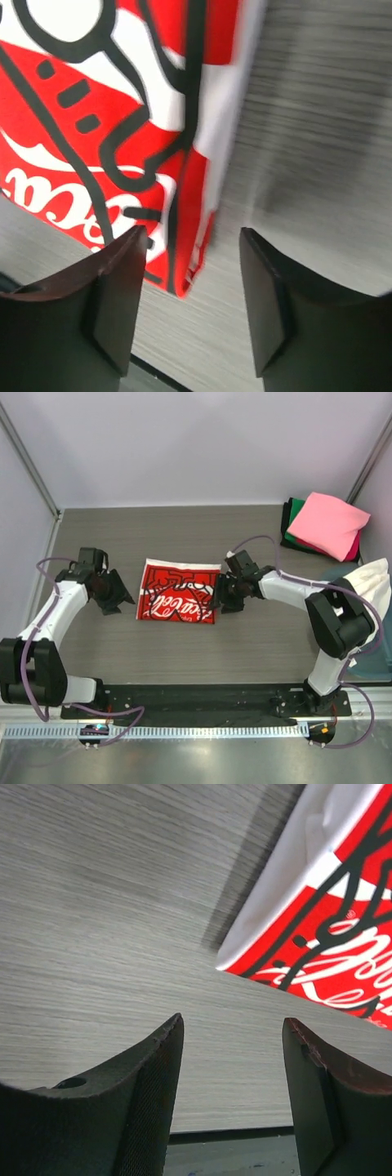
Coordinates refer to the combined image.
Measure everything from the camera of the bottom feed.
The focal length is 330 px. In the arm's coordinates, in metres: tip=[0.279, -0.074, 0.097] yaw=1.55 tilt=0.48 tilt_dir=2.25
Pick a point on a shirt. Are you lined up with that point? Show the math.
Shirt: pixel (341, 953)
Where the gripper would land: (190, 943)
Error right in the picture ≈ 0.095 m
Error up in the picture ≈ -0.008 m
Picture right, in the arm's axes = (cos(yaw), sin(yaw)) = (cos(1.55), sin(1.55)) = (0.021, 1.000)
Picture up, in the arm's axes = (-sin(yaw), cos(yaw)) = (-1.000, 0.021)
Move = error right × picture right + error up × picture up = 0.095 × (0.021, 1.000) + (-0.008) × (-1.000, 0.021) = (0.010, 0.095) m
New position = tip + move = (0.279, -0.074) + (0.010, 0.095) = (0.289, 0.021) m
Length of the move = √(0.010² + 0.095²) = 0.096 m
Lined up (within 0.02 m)? 0.096 ≥ 0.02, so no
